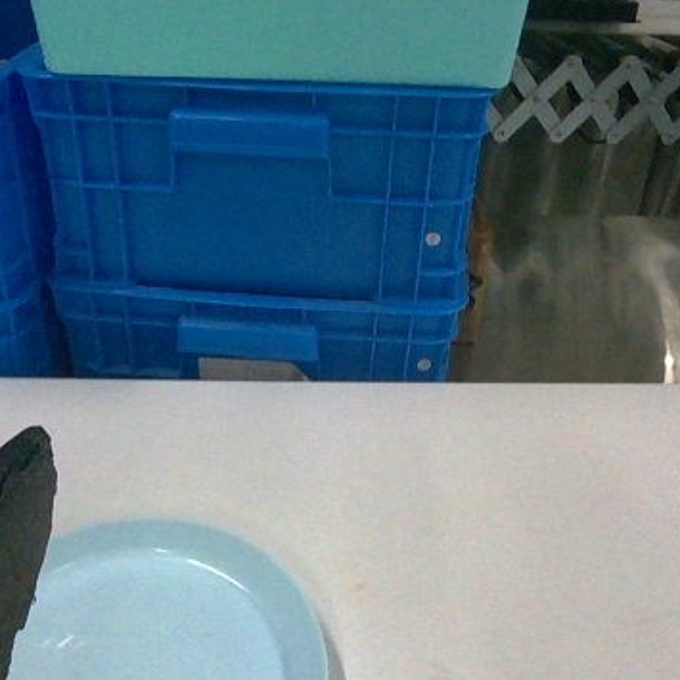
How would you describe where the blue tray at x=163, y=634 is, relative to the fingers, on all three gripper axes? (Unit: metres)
Left by 0.078 m, down by 0.259 m, forward by 0.155 m
